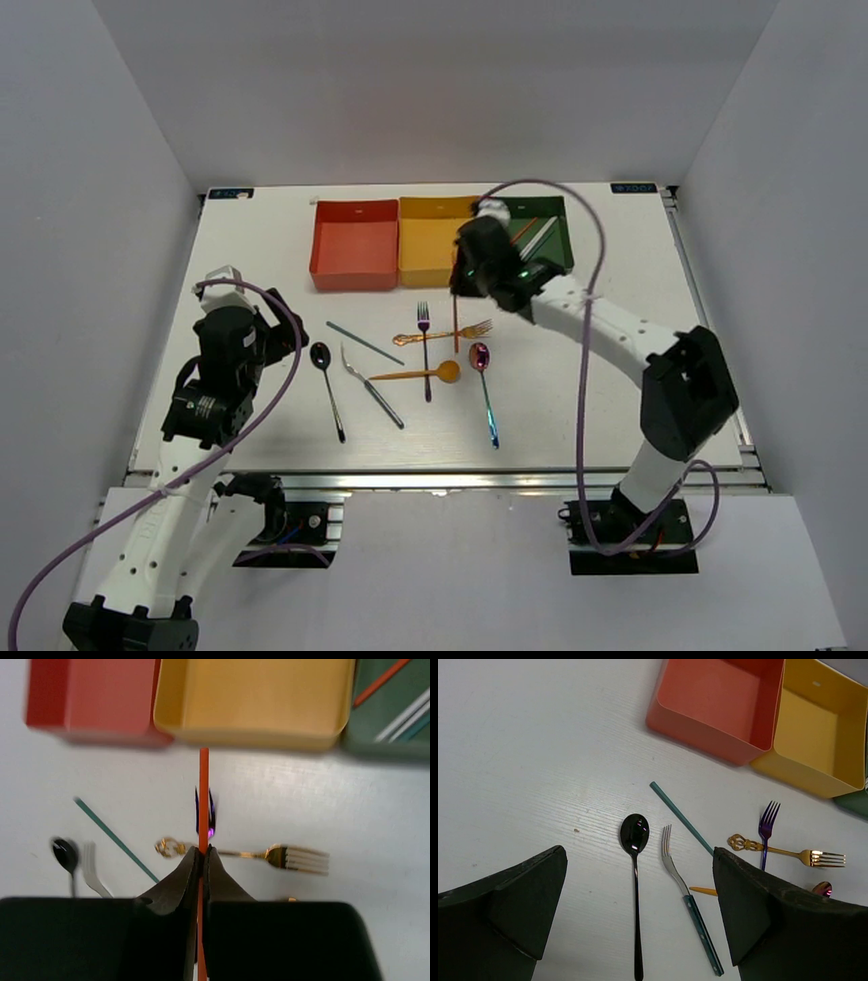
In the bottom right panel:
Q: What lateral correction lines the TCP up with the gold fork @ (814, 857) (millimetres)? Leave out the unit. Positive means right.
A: 281
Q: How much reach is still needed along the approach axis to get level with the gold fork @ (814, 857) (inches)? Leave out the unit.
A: 5.9
